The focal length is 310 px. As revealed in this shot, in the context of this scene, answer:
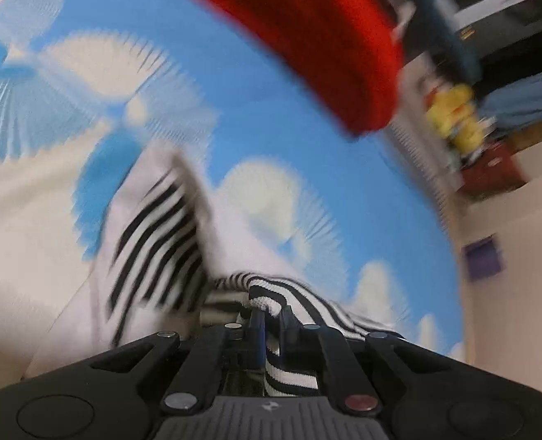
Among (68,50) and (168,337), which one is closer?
(168,337)

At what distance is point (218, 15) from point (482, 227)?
60.72 inches

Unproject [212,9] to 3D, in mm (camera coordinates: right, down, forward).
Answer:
(-123, -443, 530)

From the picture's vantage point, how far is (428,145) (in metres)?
1.252

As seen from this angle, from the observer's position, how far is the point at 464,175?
1374mm

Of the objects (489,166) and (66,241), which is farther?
(489,166)

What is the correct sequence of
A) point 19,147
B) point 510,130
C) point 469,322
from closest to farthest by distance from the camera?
point 19,147 → point 469,322 → point 510,130

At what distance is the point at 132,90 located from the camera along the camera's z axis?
0.329 meters

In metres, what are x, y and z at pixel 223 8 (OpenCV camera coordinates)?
(-0.102, -0.452, 0.539)

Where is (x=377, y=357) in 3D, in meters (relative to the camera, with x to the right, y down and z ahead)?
(0.030, 0.039, 0.079)

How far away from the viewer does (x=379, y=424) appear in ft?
0.162

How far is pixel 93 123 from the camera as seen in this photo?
277 millimetres

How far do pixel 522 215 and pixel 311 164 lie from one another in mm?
1389

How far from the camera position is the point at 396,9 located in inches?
22.33

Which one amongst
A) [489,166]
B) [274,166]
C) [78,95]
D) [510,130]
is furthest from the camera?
[510,130]

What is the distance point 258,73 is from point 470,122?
118.4cm

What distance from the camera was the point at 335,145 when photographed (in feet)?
2.206

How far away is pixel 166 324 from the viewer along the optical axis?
0.261m

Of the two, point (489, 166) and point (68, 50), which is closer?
point (68, 50)

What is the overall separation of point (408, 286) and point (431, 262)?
290 millimetres

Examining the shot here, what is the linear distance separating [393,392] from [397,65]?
72.9 centimetres

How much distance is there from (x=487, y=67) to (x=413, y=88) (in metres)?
1.117

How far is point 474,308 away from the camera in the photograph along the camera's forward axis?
49.81 inches
